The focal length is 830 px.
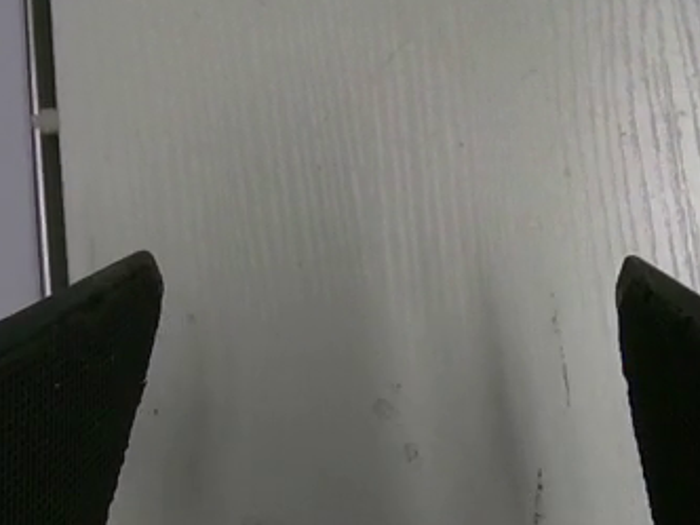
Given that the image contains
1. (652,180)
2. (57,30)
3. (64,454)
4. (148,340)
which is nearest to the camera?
(64,454)

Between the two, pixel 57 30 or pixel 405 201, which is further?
pixel 57 30

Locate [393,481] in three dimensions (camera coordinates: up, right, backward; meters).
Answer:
(-0.066, 0.014, -0.258)

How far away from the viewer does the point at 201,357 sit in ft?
0.891

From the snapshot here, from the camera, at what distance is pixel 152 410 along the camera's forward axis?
275 millimetres

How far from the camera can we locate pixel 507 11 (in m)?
0.252

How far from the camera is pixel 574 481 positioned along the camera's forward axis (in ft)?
0.808

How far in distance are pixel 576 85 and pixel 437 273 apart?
0.237 feet

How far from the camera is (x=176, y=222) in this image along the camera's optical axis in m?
0.274

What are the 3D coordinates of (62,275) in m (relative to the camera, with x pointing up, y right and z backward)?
(-0.004, -0.095, -0.284)

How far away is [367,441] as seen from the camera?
0.852ft

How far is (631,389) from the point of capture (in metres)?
0.140

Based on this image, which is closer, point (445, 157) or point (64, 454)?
point (64, 454)

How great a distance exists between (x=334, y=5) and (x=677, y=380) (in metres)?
0.188

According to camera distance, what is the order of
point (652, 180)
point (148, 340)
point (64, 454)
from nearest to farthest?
point (64, 454) → point (148, 340) → point (652, 180)

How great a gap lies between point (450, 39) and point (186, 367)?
13.4 centimetres

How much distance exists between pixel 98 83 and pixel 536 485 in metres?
0.192

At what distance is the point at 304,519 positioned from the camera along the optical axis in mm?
264

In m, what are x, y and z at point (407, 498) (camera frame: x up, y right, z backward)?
(-0.071, 0.018, -0.257)

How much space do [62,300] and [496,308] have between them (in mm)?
154

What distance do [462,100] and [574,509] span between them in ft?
0.419

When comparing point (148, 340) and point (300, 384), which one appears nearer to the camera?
point (148, 340)

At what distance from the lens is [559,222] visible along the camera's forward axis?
248 mm
